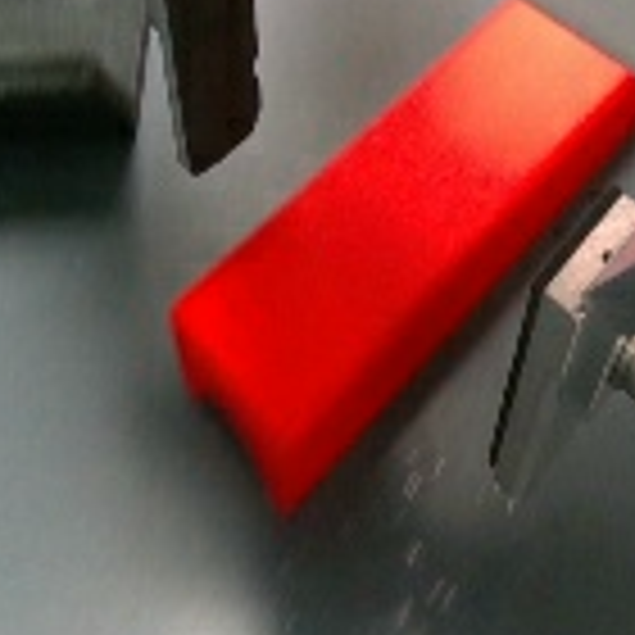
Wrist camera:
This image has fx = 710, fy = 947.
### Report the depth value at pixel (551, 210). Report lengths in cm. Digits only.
18.7

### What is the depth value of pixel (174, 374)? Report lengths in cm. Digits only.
17.5

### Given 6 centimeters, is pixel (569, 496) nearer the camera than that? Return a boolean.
false

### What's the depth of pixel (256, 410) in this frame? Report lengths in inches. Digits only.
5.6

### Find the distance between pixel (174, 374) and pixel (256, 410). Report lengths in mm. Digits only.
39

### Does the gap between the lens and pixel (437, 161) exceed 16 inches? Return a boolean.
false

